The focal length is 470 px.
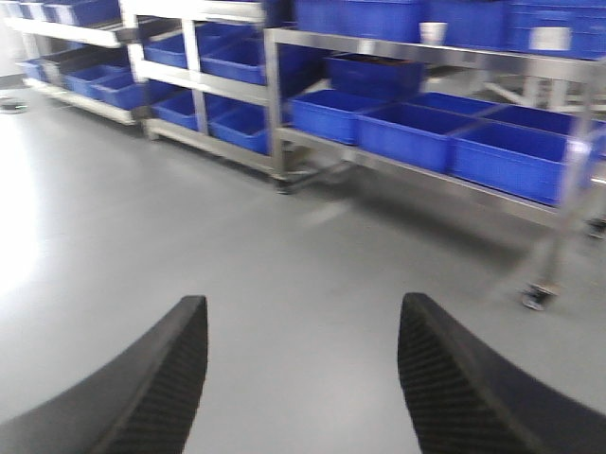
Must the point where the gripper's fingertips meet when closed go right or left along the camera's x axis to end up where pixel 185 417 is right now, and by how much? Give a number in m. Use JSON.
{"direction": "left", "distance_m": 0.026}

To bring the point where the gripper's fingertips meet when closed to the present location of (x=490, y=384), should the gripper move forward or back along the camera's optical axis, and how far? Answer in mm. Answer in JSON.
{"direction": "back", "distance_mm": 43}

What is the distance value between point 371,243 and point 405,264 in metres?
0.203

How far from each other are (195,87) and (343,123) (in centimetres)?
110.8

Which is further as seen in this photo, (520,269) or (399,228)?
(399,228)

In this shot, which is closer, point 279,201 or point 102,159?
point 279,201

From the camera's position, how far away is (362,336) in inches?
63.11

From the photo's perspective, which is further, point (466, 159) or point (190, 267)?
point (190, 267)

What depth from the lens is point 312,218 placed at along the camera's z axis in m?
2.320

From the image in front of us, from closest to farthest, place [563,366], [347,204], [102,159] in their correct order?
[563,366] → [347,204] → [102,159]

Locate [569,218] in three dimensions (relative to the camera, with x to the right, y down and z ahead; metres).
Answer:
(0.899, 0.026, 1.598)

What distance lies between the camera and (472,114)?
2.241 m

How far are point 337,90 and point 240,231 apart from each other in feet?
3.149

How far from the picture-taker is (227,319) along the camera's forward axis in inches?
66.18

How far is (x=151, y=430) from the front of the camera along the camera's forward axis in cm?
7.8

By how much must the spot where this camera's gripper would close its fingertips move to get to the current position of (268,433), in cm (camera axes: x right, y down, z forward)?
(-9.8, 57.9, 116.3)

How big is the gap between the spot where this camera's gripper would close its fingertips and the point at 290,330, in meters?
1.558

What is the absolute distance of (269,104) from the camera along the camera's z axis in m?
2.429

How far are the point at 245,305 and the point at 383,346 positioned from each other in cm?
53.1

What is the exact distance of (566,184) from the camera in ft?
5.130

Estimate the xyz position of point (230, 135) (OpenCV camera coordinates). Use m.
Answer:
(-0.438, -0.452, 2.787)

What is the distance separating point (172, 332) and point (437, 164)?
6.171 feet

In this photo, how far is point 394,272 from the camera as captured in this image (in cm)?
192.3

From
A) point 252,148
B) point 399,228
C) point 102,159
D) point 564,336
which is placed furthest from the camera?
point 102,159

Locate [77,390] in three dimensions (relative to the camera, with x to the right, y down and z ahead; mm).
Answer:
(-36, 28, 74)

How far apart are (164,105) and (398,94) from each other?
5.422ft

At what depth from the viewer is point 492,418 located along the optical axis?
0.226 feet
